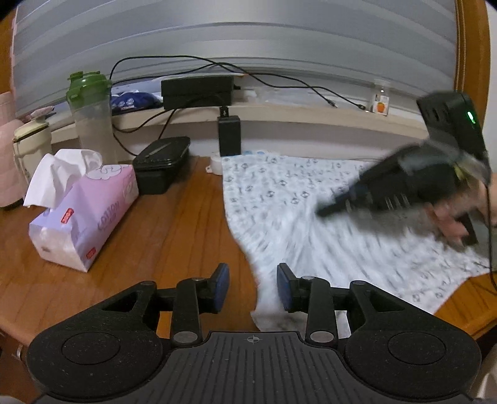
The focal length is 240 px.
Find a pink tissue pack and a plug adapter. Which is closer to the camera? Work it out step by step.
Pink tissue pack: pixel (84, 213), depth: about 21.1 cm
Plug adapter: pixel (229, 140), depth: about 38.6 cm
Comparison: 21.1 < 38.6
Closer: pink tissue pack
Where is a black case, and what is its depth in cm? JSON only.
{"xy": [161, 161], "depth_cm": 32.8}
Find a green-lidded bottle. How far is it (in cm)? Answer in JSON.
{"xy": [91, 115], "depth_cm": 31.0}
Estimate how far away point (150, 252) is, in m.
0.246
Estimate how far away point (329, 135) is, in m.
0.469
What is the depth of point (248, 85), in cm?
47.3
